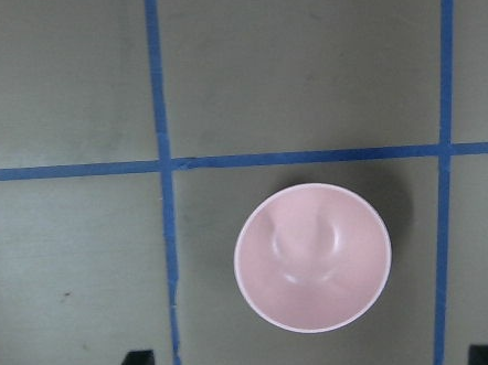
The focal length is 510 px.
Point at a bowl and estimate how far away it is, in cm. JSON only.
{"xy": [314, 245], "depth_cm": 44.0}
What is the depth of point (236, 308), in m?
0.452
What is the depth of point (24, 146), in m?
0.418
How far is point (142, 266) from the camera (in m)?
0.440
